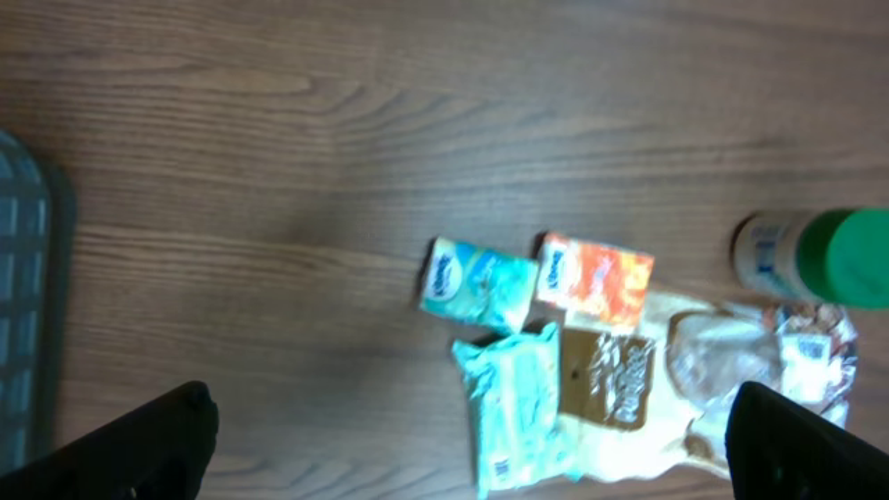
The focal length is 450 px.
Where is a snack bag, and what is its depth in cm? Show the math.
Location: (479, 279)
Edges: (426, 272), (530, 299)
Size in pixels = sqrt((530 - 426)^2 + (299 - 272)^2) = 107 px
True size ≈ 7.4 cm
Distance from the camera = focal length * true size / size in pixels = 450 * 7.4 / 107 = 31.1 cm
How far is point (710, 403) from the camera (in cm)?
34.2
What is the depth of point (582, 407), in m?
0.340
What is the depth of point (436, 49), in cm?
33.6
